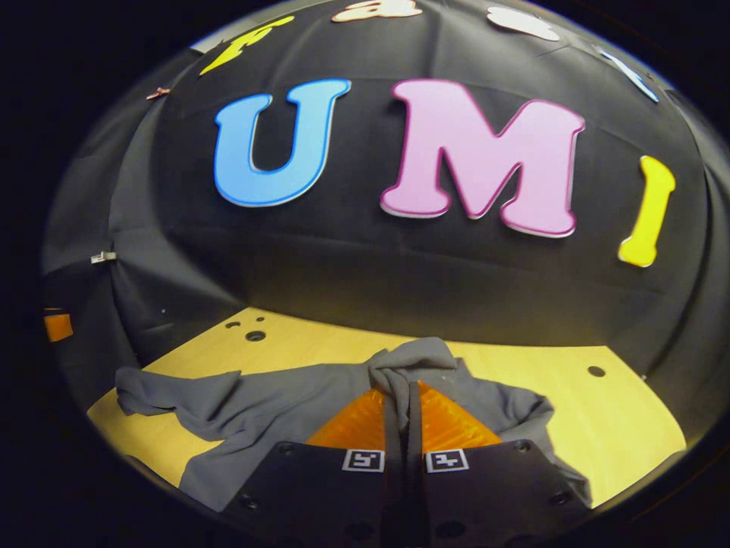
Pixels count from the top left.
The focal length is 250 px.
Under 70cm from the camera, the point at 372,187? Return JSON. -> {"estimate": true}
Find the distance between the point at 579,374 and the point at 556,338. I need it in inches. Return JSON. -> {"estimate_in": 5.2}
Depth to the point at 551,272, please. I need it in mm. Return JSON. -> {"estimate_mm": 382}
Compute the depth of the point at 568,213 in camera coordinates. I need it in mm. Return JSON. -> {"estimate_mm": 316}
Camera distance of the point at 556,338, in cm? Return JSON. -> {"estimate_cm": 45.8}
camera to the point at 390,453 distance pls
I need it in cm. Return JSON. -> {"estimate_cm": 7.0}
